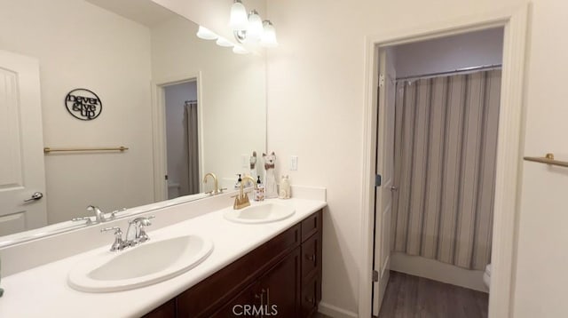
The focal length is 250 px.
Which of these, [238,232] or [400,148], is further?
[400,148]

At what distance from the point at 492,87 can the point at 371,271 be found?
183 cm

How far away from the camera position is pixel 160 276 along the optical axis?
803mm

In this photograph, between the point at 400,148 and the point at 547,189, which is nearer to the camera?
the point at 547,189

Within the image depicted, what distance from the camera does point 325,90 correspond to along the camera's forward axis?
186cm

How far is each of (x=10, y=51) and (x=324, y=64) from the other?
63.4 inches

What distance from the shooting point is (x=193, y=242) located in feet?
3.86

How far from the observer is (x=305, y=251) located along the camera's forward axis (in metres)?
1.66

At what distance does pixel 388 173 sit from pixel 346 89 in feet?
2.76

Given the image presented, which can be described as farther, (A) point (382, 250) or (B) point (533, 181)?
(A) point (382, 250)

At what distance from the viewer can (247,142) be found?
2.07 m

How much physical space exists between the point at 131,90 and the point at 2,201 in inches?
26.0

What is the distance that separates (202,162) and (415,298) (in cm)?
207

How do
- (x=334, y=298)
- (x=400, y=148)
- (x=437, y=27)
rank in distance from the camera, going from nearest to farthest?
(x=437, y=27) < (x=334, y=298) < (x=400, y=148)

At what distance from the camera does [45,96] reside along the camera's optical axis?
98 cm

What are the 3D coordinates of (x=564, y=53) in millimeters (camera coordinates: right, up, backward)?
(1129, 424, -1023)

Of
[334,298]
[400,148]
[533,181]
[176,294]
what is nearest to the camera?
[176,294]

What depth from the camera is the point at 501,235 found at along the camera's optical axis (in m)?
1.40

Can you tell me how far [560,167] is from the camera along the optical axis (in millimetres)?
994

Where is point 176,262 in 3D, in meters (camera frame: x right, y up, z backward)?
(-0.49, -0.47, -1.15)

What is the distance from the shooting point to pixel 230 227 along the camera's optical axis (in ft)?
4.43

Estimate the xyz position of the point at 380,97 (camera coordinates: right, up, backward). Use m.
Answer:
(0.67, 0.43, -1.77)

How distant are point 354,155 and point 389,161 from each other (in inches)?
21.5
